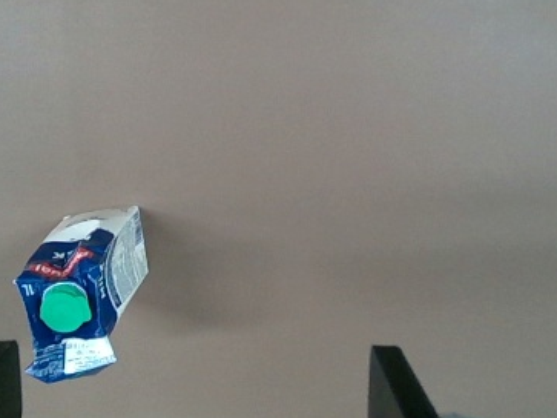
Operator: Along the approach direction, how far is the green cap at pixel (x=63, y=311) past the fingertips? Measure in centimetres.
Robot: approximately 23.1 centimetres
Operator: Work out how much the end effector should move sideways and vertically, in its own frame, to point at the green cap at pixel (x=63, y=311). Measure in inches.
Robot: left: 4.2 inches, down: 3.2 inches
